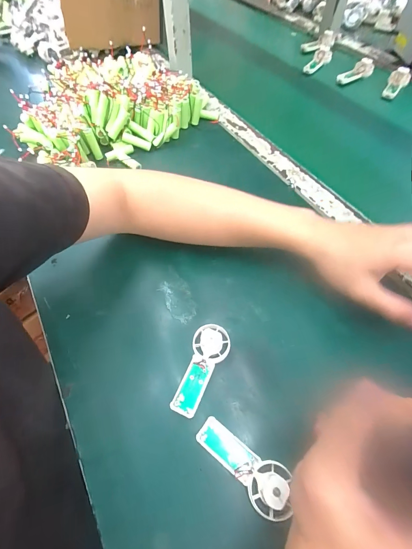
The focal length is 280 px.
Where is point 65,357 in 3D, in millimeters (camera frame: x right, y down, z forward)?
(-155, 92, 303)

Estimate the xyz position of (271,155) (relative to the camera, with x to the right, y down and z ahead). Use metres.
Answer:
(0.113, -0.205, 0.481)

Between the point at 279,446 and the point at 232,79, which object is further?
the point at 232,79

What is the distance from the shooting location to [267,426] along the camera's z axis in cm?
26.7

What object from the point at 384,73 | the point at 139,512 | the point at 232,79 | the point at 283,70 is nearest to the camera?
the point at 139,512

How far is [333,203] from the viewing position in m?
0.420

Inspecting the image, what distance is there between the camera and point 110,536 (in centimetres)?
23.0

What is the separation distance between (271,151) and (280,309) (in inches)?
12.33

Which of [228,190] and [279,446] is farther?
[228,190]

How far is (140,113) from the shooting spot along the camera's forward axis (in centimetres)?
48.0

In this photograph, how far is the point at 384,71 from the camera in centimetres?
64.6

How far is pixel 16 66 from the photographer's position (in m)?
0.736

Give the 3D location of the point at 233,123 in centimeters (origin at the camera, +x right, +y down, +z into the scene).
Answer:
(5.3, -29.3, 53.9)

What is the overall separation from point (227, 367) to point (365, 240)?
191 millimetres

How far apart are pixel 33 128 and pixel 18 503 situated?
0.553 meters

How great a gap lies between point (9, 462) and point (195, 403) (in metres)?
0.170

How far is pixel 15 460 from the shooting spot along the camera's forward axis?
24.8 centimetres

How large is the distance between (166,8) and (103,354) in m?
0.670

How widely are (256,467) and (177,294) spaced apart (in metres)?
0.191

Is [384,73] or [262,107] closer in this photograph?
[384,73]

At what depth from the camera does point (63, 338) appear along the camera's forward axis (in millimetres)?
312

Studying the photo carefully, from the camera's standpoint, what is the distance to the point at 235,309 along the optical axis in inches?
12.98

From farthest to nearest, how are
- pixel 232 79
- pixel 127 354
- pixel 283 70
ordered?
pixel 232 79, pixel 283 70, pixel 127 354
